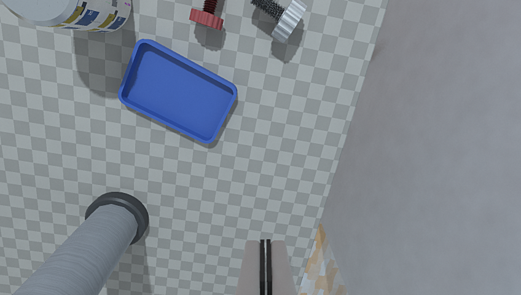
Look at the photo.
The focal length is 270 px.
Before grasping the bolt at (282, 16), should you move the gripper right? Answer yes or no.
Yes.

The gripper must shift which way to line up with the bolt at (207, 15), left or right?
Left.

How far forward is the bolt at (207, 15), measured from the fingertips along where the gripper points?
23.7 centimeters.

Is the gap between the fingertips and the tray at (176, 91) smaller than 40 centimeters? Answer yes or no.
Yes.

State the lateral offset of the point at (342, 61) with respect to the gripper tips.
Right 10.3 centimeters.

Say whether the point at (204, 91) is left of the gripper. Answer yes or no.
Yes.

